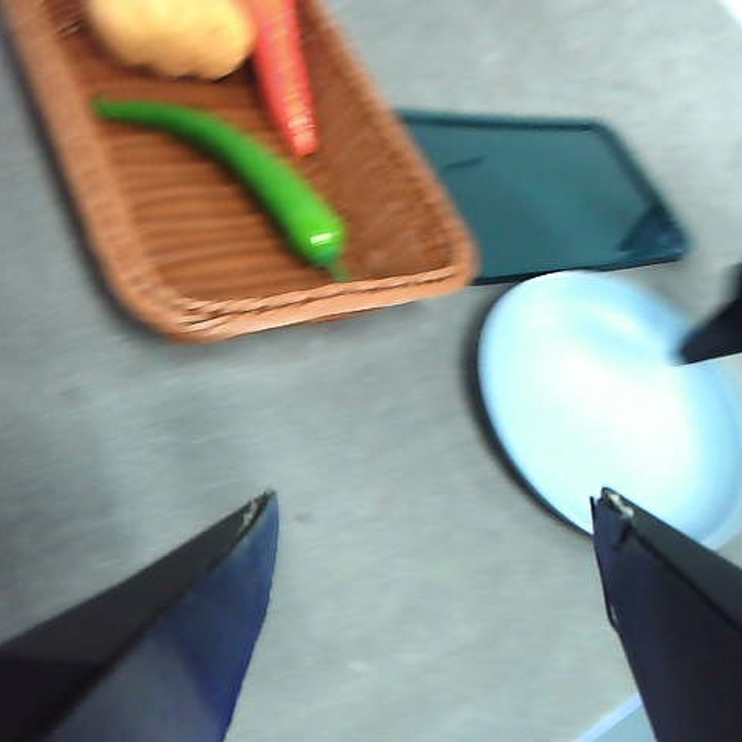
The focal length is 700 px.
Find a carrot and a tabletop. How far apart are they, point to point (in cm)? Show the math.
Carrot: pixel (289, 87), depth ≈ 44.7 cm
Tabletop: pixel (364, 510), depth ≈ 36.1 cm
Difference in the image plane ≈ 25.9 cm
Depth difference = 44.7 − 36.1 = 8.6 cm
Distance = √(difference in the image plane² + depth difference²) = √(25.9² + 8.6²) = 27.3 cm
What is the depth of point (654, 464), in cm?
46.6
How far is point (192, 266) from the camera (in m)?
0.379
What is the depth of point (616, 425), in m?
0.470
